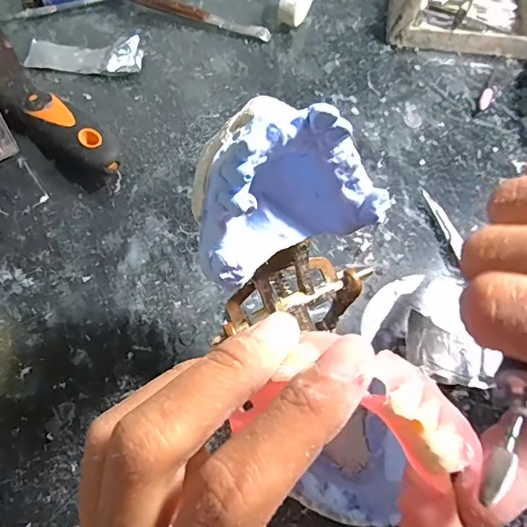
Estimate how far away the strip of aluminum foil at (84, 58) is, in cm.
34.1
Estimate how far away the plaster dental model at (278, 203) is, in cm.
16.0
